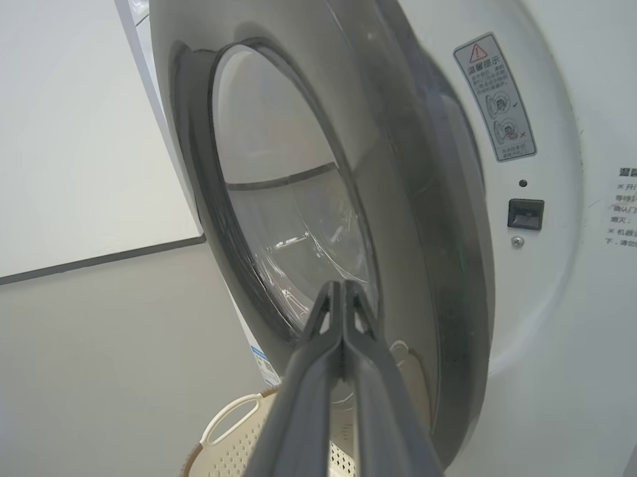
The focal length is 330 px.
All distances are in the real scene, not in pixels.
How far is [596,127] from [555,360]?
0.165m

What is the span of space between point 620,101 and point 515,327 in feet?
0.564

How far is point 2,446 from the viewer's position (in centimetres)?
69.9

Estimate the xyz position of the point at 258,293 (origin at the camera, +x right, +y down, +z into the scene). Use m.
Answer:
(-0.085, 0.079, 0.465)

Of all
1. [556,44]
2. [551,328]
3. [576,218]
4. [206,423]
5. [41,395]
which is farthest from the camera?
[41,395]

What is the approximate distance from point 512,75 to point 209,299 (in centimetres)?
108.8

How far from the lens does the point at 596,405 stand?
0.721ft

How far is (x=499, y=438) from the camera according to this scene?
0.299 meters

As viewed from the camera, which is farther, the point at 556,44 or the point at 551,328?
the point at 551,328

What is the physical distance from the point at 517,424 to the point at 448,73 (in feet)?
0.980

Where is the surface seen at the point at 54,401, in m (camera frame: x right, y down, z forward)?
(-0.653, 0.403, 0.797)

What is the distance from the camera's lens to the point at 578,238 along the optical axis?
19.0 centimetres

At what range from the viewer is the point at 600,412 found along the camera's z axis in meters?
0.220

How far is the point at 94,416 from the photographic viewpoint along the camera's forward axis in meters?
0.740

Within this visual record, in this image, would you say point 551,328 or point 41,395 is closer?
point 551,328

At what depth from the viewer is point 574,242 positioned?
0.639 ft

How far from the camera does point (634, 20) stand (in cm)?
13.5

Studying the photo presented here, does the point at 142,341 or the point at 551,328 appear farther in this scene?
the point at 142,341

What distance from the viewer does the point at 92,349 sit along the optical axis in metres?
0.974

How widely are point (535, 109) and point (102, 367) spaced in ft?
3.570

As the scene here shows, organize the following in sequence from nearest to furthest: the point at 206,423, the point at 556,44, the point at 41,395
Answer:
the point at 556,44, the point at 206,423, the point at 41,395

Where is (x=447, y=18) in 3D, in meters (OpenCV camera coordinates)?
(0.082, -0.141, 0.201)

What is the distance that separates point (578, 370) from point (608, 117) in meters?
0.172
